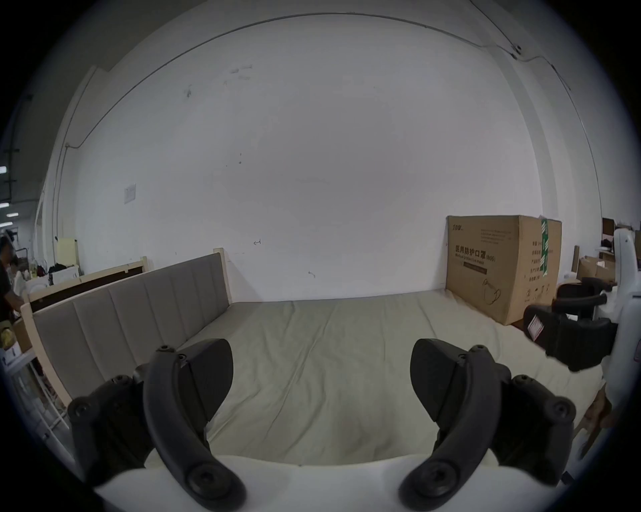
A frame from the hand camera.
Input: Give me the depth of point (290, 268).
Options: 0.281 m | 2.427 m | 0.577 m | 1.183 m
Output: 1.183 m
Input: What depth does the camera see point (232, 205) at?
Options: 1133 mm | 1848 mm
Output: 1133 mm
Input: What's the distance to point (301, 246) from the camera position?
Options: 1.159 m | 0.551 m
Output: 1.159 m
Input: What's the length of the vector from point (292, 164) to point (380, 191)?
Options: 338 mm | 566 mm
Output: 566 mm
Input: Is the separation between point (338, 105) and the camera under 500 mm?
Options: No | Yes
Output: No
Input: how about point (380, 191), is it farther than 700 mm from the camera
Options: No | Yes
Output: Yes
